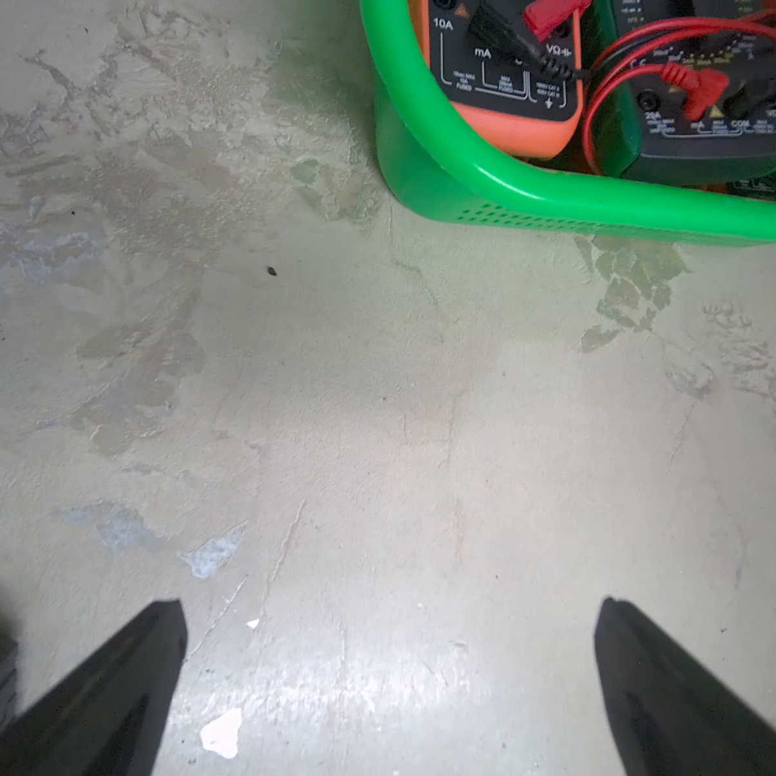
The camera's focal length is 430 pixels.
Question: Which way should the end effector shift to line up with the basket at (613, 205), left or right?
Answer: right

Question: how far to the orange meter at (522, 111) from the fingertips
Answer: 17.5 cm

Question: Measured only along the gripper's pointing direction, how far away from the fingertips is the basket?
Answer: 11.0 cm

